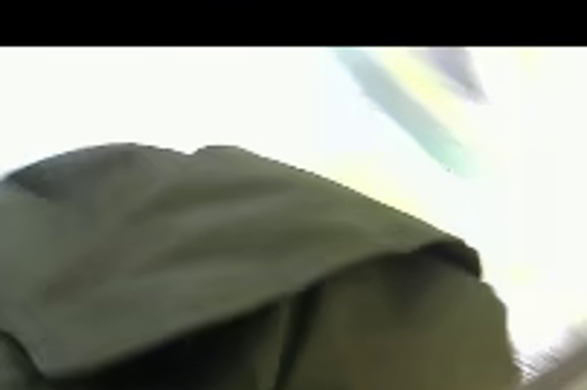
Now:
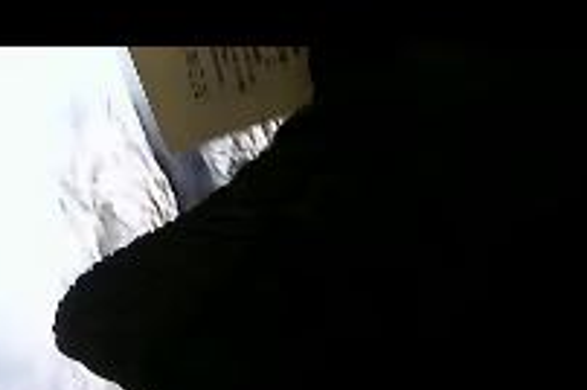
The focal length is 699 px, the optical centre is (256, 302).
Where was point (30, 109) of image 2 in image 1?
out of view
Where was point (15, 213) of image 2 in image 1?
out of view
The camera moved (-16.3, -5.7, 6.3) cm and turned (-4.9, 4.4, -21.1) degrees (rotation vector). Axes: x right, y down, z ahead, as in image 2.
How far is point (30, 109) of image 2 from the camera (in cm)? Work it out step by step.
Match in image 1: out of view, so can't triangulate
Depth ≈ 25.0 cm
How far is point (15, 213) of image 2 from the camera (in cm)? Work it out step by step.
Match in image 1: out of view, so can't triangulate
Depth ≈ 25.3 cm
